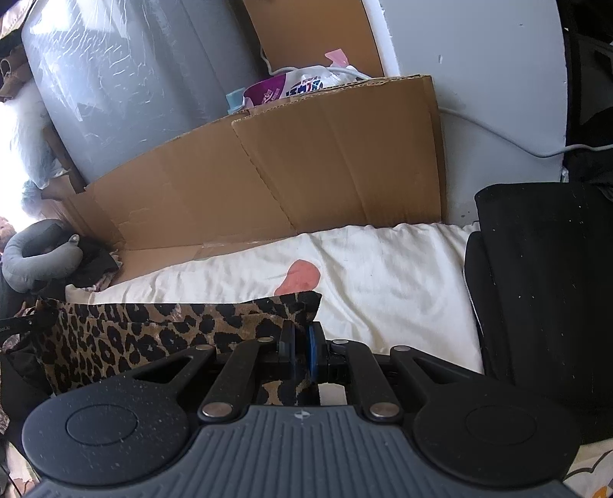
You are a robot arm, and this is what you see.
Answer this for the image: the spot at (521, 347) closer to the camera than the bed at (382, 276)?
yes

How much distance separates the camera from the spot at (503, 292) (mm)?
roughly 224mm

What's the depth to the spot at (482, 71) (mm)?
roughly 223mm

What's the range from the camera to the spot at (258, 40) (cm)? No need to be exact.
roughly 53cm

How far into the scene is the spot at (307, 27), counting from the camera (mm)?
roughly 469mm

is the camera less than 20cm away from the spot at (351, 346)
yes

